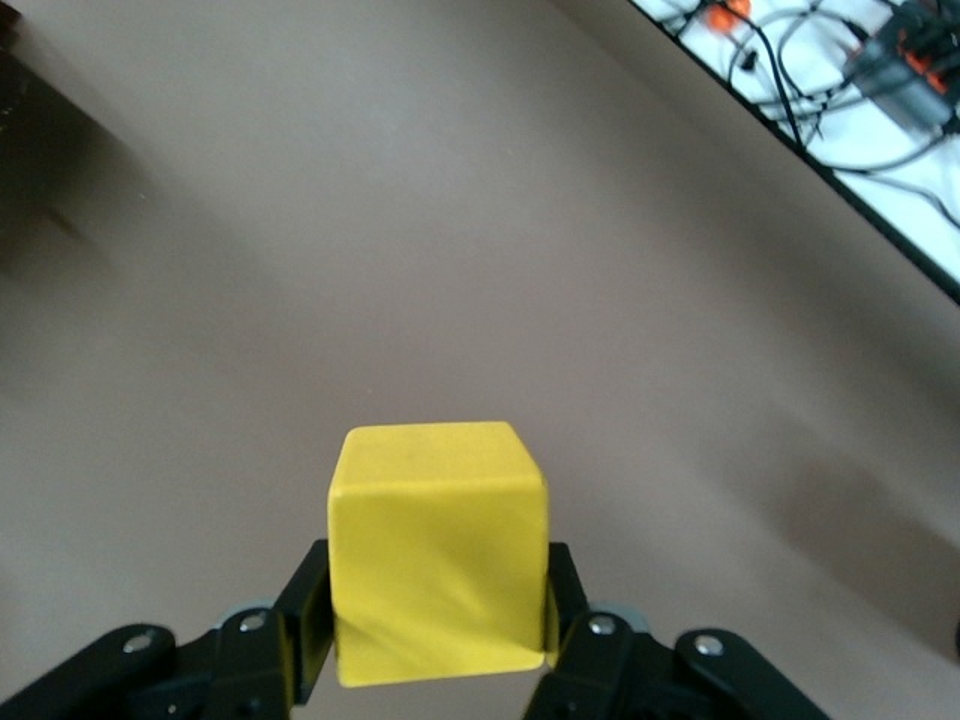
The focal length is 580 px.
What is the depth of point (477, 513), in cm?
13.2
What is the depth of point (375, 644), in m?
0.133
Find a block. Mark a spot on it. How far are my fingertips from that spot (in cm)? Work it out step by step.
Where the fingertips would meet: pixel (445, 573), depth ≈ 16.4 cm
Block: pixel (435, 506), depth ≈ 13.1 cm
Ahead = object depth - fingertip depth = 13.1 - 16.4 = -3.3 cm
Right of the fingertips ≈ 0.0 cm
Down from the fingertips ≈ -2.7 cm
Distance = √(ahead² + right² + down²) = √((-3.3)² + 0.0² + (-2.7)²) = 4.3 cm
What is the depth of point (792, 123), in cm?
50.9
